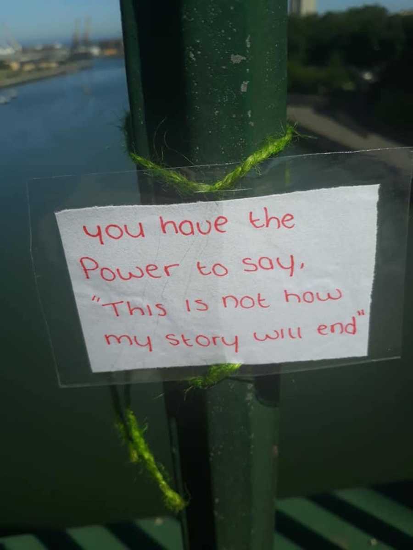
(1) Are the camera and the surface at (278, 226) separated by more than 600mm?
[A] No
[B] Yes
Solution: A
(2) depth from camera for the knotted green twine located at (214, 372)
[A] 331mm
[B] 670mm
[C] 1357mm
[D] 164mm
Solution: A
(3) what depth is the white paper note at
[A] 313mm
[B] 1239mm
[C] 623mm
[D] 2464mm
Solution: A
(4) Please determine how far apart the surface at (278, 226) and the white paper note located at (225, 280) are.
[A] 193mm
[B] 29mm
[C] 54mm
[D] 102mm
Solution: B
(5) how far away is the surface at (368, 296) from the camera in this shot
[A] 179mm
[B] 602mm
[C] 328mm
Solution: C
